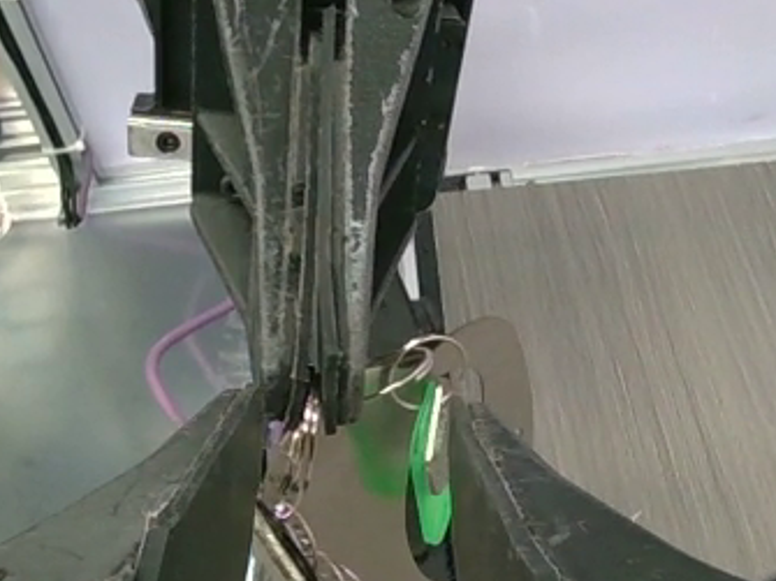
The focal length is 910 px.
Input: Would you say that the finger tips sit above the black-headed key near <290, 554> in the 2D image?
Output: Yes.
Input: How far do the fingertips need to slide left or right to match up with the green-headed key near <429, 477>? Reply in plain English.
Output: The arm's lateral step to align the jaws with the green-headed key near <429, 477> is 0.016 metres right.
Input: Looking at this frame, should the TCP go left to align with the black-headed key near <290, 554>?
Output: yes
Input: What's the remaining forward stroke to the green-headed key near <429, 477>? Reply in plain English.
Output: The green-headed key near <429, 477> lies ahead of the gripper tips, along the gripper axis, by 0.013 metres.
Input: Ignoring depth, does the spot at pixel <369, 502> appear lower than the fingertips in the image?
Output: Yes.
